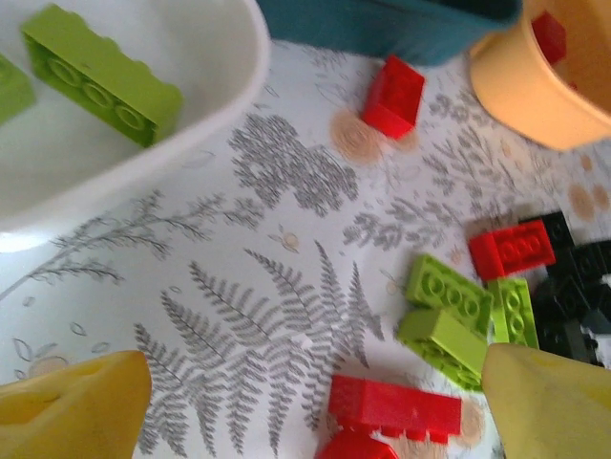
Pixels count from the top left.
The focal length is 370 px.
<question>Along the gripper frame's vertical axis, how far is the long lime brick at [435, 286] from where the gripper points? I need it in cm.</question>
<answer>down: 7</answer>
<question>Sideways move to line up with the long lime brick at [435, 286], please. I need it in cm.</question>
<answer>right: 8</answer>
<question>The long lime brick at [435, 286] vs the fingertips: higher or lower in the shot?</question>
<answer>Higher</answer>
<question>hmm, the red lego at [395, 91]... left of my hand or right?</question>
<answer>right</answer>
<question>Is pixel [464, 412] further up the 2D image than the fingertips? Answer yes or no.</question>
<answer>No</answer>
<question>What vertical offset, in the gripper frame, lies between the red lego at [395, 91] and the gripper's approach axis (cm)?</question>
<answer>up: 5</answer>
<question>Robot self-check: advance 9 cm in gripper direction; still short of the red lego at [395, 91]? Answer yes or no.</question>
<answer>Yes</answer>
